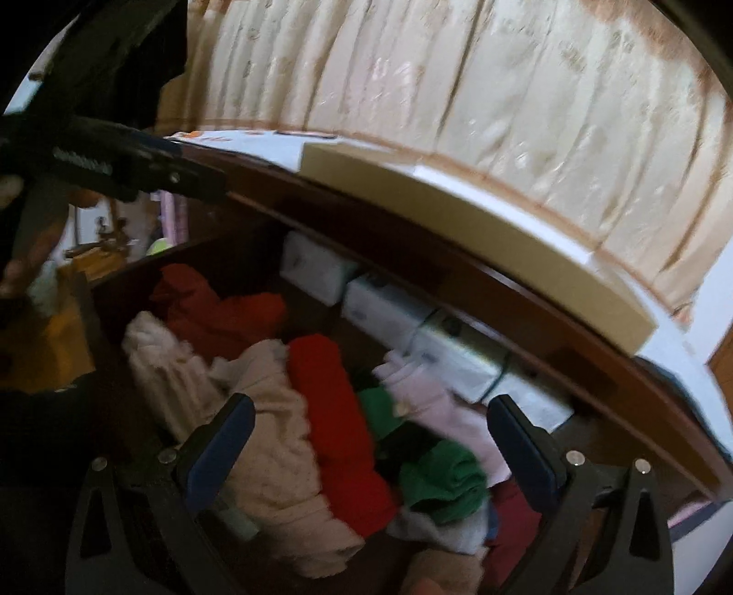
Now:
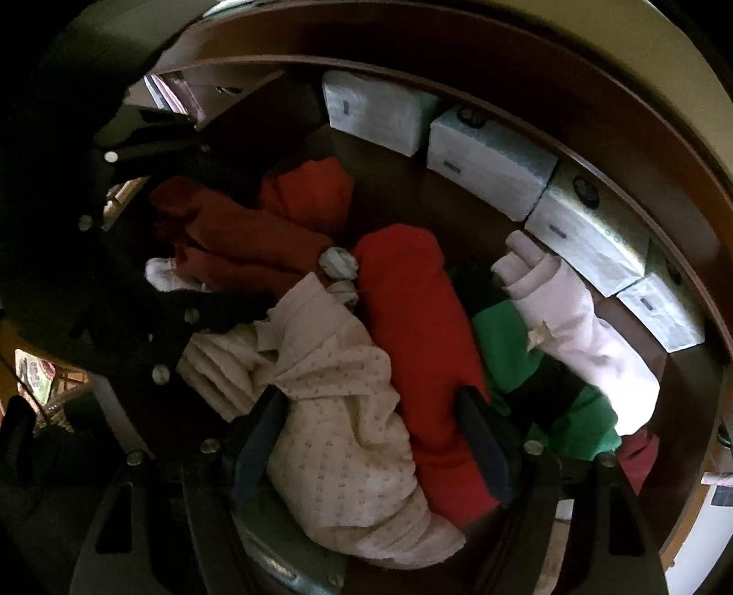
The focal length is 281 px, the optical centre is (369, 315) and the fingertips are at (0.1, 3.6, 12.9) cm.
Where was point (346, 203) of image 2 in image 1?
[281, 326]
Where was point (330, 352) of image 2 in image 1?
[269, 384]
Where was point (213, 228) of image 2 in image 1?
[199, 305]
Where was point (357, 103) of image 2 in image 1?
[303, 261]
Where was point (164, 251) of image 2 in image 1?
[156, 310]
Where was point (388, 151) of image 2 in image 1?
[316, 301]
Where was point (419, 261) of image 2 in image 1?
[326, 358]
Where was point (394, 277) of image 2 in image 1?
[310, 365]
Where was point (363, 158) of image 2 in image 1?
[299, 302]
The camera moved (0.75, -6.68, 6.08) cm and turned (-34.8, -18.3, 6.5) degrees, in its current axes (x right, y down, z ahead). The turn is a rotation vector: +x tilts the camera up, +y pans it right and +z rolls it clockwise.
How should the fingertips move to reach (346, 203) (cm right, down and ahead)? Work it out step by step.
Match in image 1: (281, 326)
Lens distortion: too large to triangulate
Depth ≈ 17.8 cm
Right of the camera ≈ -1.6 cm
Down from the camera ≈ -7.5 cm
From the fingertips = (right, down, depth) - fingertips = (-1.6, -7.5, 17.8) - (0.1, 3.6, 12.9) = (-1.7, -11.1, 4.9) cm
If I closed now, would that point be between the fingertips? no
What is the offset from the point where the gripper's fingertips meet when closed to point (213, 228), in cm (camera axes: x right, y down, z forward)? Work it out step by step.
Match in image 1: (199, 305)
Lens distortion: too large to triangulate
Depth ≈ 12.6 cm
Right of the camera ≈ -8.2 cm
Down from the camera ≈ -4.6 cm
From the fingertips = (right, down, depth) - fingertips = (-8.2, -4.6, 12.6) - (0.1, 3.6, 12.9) = (-8.3, -8.2, -0.3) cm
If I closed now, would that point be between the fingertips? no
